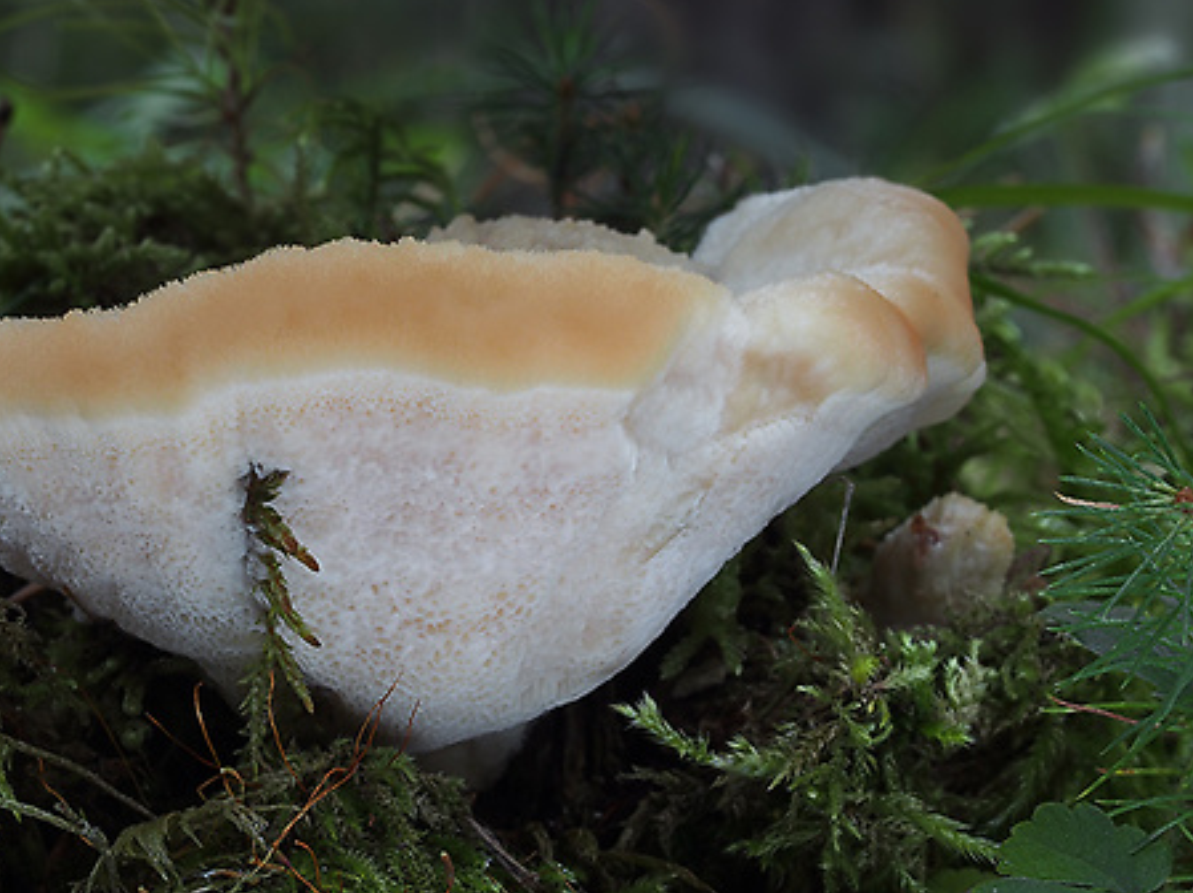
Prompt: Checking: how far is the white fungus cap from my camera right now? Reply in plain English.
Response: The depth is 127 millimeters.

Prompt: Camera-to-small green leaf at column 1085, row 851 range? Reply in plain English.
Response: Close to 144 millimeters.

Prompt: Measure how far the small green leaf at column 1085, row 851 and the surface at column 567, row 631 are from each other. Reply in plain English.
Response: ~50 millimeters

Prompt: Tell me if the surface at column 330, row 477 is beyond 210 millimeters from the camera.
Response: Nope

